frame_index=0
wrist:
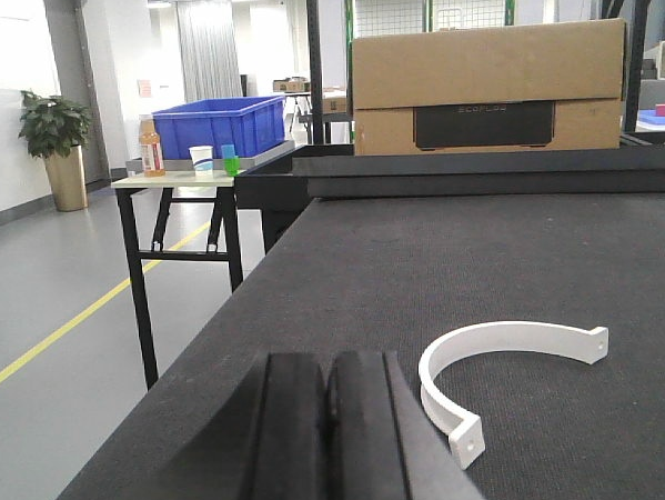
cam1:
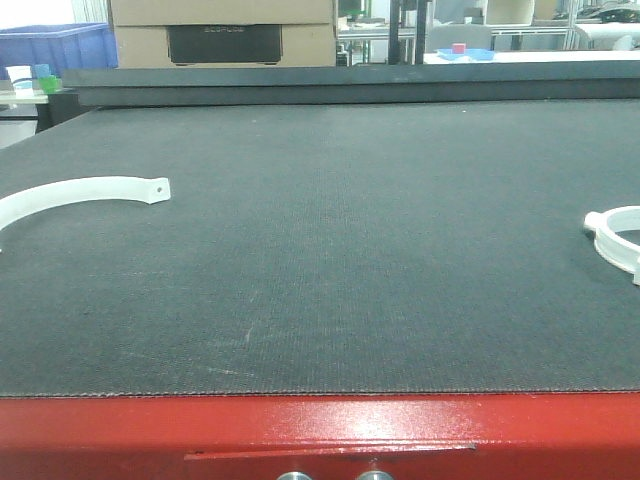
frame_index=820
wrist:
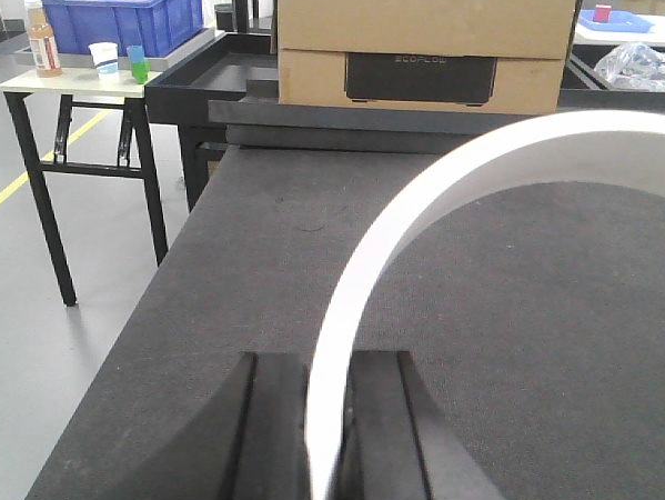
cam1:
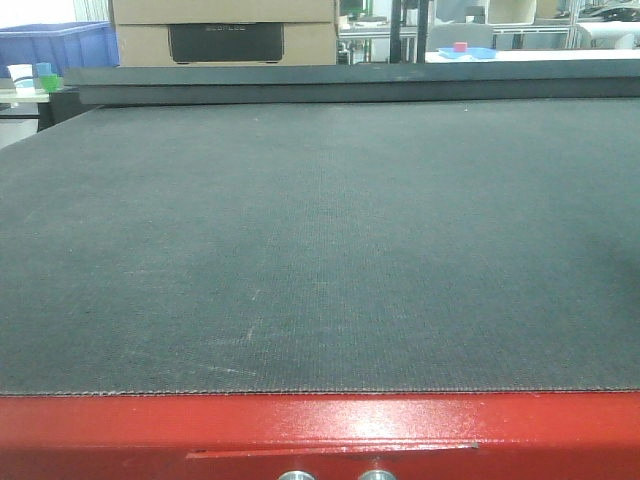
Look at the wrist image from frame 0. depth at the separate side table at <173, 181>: 1.734m.
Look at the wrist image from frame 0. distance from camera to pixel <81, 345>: 2.496m.
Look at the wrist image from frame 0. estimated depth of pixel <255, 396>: 0.095m.
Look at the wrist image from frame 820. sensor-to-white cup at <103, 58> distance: 1.581m.
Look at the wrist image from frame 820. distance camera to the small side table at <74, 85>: 1.518m.
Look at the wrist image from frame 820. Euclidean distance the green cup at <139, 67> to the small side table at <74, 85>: 0.185m.
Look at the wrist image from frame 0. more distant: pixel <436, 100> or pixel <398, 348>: Pixel <436, 100>.
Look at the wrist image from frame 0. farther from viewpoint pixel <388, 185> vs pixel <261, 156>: Pixel <261, 156>.
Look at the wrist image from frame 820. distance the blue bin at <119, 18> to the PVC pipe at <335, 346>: 1.819m.
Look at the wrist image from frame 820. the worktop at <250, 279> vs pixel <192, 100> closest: The worktop at <250, 279>.
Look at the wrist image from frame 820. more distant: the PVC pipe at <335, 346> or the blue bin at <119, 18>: The blue bin.
